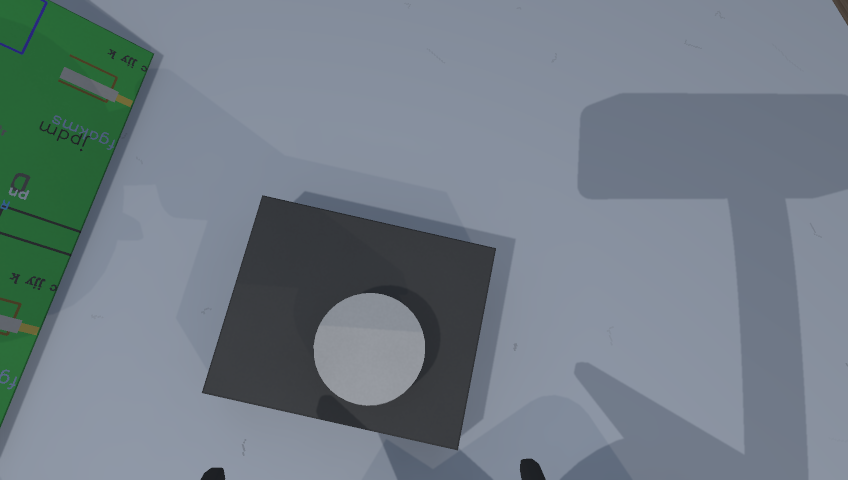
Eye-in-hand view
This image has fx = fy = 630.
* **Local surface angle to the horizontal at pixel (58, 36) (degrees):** 34
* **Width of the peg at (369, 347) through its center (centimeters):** 3.0
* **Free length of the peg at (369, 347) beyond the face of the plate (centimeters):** 1.2
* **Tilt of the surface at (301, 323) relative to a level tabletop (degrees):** 0
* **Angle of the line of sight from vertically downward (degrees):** 16
